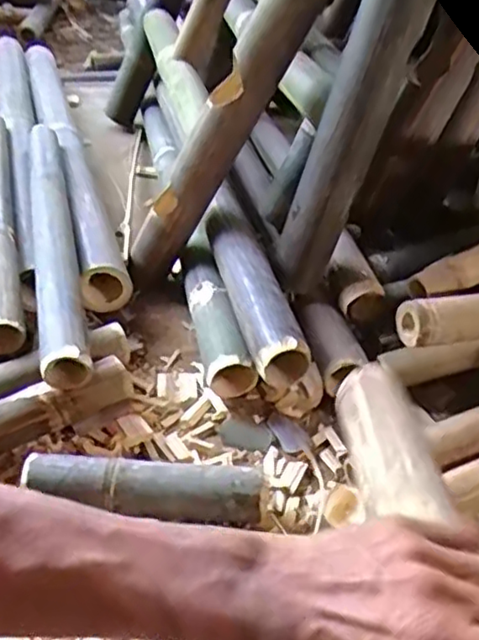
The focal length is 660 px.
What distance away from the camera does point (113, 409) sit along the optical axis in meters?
0.779

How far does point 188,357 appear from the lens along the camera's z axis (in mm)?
906

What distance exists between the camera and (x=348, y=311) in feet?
2.963

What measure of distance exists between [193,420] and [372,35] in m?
0.484

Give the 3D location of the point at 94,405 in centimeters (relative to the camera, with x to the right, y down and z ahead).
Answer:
(-16.7, 9.9, 75.9)

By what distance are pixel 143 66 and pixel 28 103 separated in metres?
0.245

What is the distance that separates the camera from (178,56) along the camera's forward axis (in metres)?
1.070

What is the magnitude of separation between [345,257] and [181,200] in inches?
9.48

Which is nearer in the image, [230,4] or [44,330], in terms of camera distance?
[44,330]

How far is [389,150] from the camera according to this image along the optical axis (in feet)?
3.161

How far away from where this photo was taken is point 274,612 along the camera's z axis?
298 millimetres

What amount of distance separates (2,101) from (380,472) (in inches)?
45.95

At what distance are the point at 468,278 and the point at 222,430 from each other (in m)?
0.389

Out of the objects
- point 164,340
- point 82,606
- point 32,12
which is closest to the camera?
point 82,606

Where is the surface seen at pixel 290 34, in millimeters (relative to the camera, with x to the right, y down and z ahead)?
(60, -336, 791)

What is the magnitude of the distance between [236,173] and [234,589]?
38.69 inches

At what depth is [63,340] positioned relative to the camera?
0.721 meters

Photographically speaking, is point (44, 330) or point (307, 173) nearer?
point (44, 330)

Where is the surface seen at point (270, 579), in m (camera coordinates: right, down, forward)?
(0.014, 0.122, 0.308)

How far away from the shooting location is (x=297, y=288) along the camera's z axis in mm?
917

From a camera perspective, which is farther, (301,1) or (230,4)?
(230,4)

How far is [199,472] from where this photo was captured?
685 millimetres

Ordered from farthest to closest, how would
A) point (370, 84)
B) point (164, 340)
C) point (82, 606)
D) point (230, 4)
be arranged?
point (230, 4)
point (164, 340)
point (370, 84)
point (82, 606)
